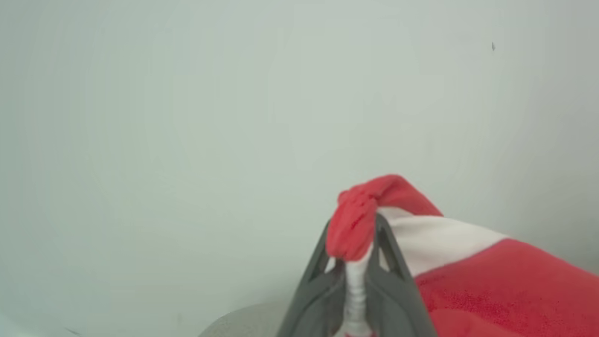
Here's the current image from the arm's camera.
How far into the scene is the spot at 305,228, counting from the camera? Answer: 57.5 centimeters
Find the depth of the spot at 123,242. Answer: 64.3 centimeters
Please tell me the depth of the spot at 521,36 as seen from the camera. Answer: 40.9 centimeters
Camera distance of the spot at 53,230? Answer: 65.4 centimeters
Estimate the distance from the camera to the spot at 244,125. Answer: 51.4 centimeters
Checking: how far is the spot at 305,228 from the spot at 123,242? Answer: 31.8 centimeters
